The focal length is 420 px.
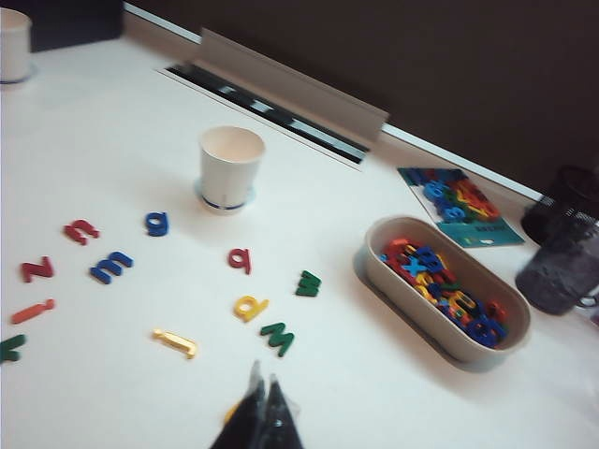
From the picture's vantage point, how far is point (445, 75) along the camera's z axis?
2.179 feet

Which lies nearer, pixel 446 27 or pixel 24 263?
pixel 24 263

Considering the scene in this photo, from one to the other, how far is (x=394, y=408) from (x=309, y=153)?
391 millimetres

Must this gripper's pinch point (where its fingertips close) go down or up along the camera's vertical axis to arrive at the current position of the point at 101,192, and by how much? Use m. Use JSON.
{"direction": "up", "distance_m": 0.072}

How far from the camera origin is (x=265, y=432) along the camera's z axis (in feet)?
0.27

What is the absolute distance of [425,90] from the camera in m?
0.69

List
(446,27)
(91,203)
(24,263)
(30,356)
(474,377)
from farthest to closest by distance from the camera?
1. (446,27)
2. (91,203)
3. (474,377)
4. (24,263)
5. (30,356)

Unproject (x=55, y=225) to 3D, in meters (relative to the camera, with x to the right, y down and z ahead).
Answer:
(-0.248, 0.003, 0.426)

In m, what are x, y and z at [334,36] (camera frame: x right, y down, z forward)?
(0.049, -0.308, 0.702)

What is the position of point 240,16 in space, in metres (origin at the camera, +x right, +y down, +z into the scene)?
(-0.115, -0.365, 0.755)

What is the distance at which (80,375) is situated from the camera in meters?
0.33

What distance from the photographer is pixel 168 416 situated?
0.32 metres

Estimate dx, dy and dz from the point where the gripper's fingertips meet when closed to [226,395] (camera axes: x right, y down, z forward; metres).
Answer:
(-0.054, 0.102, 0.250)

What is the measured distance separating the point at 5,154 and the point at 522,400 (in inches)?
23.90

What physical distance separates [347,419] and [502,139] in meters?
0.52

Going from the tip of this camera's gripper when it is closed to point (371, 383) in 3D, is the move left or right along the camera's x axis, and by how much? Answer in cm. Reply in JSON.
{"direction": "right", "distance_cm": 6.9}

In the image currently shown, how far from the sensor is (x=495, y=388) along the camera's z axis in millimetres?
420

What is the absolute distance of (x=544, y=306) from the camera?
0.52m

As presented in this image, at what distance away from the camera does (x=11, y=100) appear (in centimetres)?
55.6

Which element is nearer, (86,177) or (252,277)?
(252,277)

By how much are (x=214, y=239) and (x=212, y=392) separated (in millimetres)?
172

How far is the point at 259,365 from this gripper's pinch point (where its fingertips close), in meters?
0.29

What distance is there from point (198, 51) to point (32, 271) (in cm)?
54.5

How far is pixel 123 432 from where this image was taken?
30.7cm

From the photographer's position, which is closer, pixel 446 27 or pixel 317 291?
pixel 317 291

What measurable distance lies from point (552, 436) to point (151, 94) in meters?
0.67

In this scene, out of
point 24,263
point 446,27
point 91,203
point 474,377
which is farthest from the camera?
point 446,27
